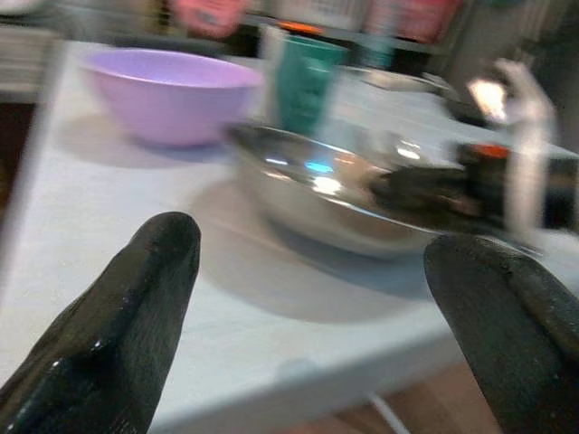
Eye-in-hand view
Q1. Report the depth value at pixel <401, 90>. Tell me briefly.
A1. Maybe 808 millimeters.

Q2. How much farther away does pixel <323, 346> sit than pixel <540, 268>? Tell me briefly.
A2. Pixel <323, 346> sits 94 millimeters further back.

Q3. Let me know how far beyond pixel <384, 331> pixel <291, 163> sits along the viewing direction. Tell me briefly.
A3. It's 108 millimeters deeper.

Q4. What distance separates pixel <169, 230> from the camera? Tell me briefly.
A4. It's 85 millimeters away.

